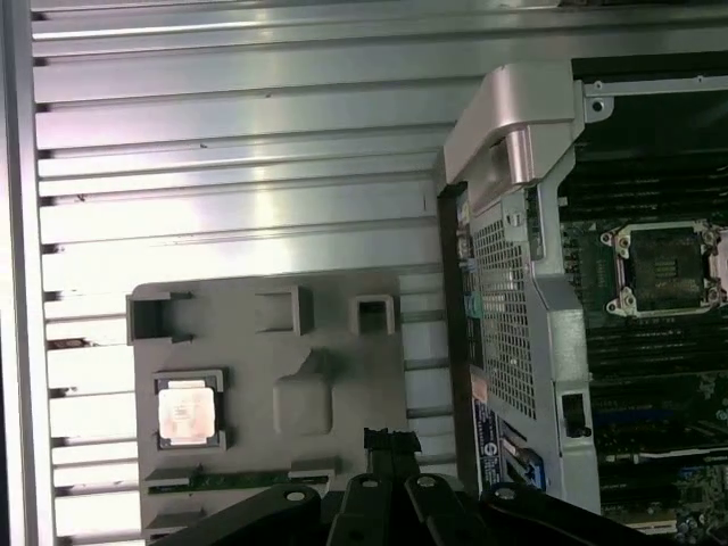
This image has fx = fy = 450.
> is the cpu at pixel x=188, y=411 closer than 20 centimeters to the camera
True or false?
False.
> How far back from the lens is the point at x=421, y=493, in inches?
~4 inches.
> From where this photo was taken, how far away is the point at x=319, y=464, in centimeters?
~35 centimeters.
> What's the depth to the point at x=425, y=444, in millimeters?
~372 millimeters.
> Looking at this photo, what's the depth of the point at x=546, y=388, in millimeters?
~215 millimeters.
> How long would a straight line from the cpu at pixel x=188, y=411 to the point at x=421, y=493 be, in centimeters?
~28 centimeters.
